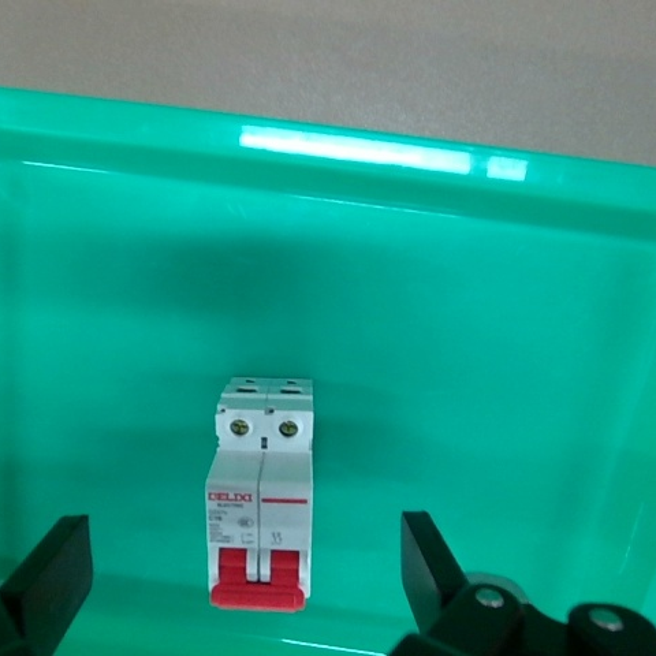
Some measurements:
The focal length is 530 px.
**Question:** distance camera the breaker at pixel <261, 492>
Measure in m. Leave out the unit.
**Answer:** 0.172

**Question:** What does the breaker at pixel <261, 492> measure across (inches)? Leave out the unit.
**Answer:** 1.4

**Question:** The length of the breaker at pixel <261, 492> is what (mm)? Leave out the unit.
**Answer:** 87

